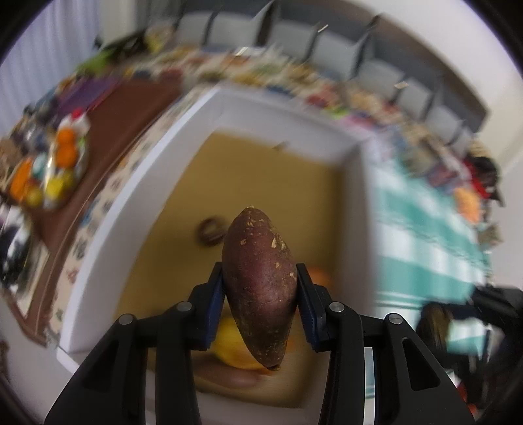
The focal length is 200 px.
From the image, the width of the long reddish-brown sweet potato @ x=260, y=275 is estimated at 4 centimeters.
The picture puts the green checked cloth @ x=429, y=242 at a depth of 37 centimeters.
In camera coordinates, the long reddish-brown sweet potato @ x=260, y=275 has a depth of 9 centimeters.
